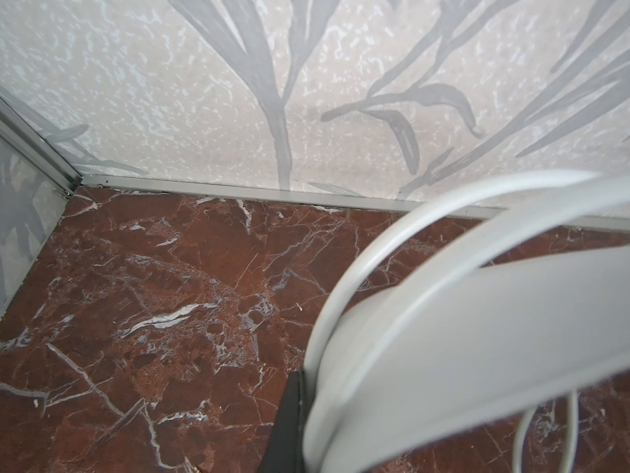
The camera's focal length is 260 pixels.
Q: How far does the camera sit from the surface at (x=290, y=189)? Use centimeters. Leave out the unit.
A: 47.1
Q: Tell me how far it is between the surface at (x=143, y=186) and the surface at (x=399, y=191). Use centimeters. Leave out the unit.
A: 44.3
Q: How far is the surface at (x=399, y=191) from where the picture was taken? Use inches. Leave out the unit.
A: 17.9
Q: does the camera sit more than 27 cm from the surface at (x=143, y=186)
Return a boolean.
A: True
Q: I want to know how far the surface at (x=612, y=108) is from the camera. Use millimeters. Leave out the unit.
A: 317
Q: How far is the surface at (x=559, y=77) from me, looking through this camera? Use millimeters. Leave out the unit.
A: 291
